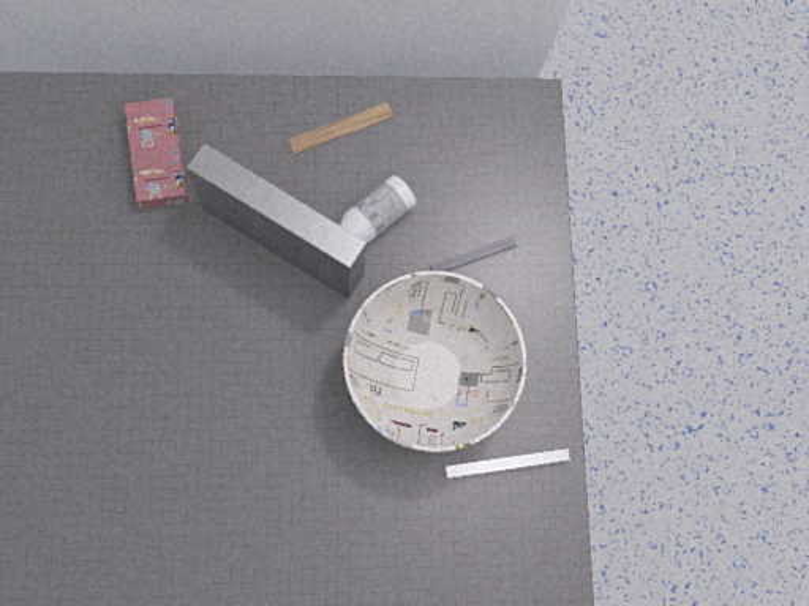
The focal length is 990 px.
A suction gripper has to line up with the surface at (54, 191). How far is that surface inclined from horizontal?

Approx. 0°.

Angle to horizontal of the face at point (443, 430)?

Approx. 48°.

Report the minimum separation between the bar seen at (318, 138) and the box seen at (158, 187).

Approx. 14 cm.

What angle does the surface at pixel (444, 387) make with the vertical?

Approx. 90°.

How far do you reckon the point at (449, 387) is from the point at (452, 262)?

Approx. 16 cm.

